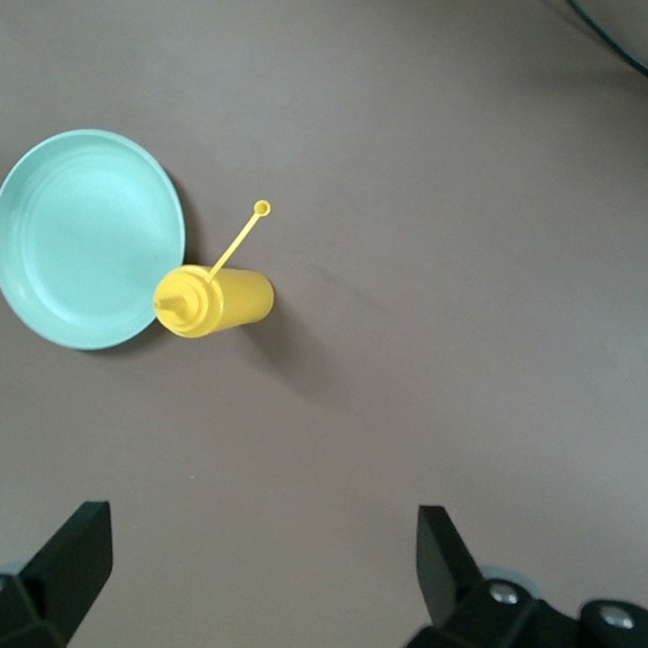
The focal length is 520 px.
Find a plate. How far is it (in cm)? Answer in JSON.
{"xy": [88, 230], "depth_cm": 49.6}
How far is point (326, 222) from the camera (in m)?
0.457
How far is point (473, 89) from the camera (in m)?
0.428
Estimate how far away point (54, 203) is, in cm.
50.0
